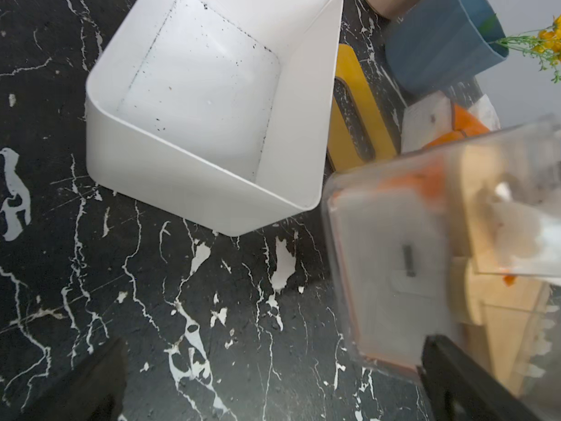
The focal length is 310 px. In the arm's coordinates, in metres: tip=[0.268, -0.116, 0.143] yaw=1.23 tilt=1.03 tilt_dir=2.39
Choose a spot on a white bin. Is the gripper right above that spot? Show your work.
White bin: pixel (211, 78)
Going straight down, the gripper lands at: (164, 340)
Offset right in the picture ≈ 0.011 m
Offset up in the picture ≈ 0.200 m
Picture right, in the arm's axes = (cos(yaw), sin(yaw)) = (cos(1.23), sin(1.23)) = (0.334, 0.942)
Picture up, in the arm's axes = (-sin(yaw), cos(yaw)) = (-0.942, 0.334)
Move = offset right × picture right + offset up × picture up = 0.011 × (0.334, 0.942) + 0.200 × (-0.942, 0.334) = (-0.185, 0.077) m
New position = tip + move = (0.268, -0.116) + (-0.185, 0.077) = (0.083, -0.039) m
Length of the move = √((-0.185)² + 0.077²) = 0.200 m
Lined up (within 0.02 m)? 0.200 ≥ 0.02, so no
